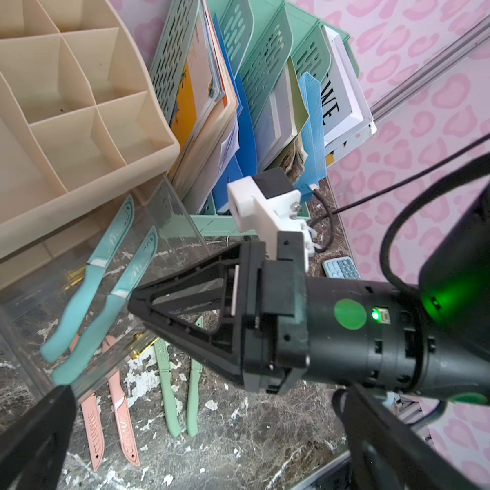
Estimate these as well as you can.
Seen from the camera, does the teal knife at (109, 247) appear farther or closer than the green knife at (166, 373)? Closer.
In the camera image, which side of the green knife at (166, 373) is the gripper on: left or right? Right.
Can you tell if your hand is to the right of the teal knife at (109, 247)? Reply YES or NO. YES.
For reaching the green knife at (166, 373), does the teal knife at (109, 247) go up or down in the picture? Down.
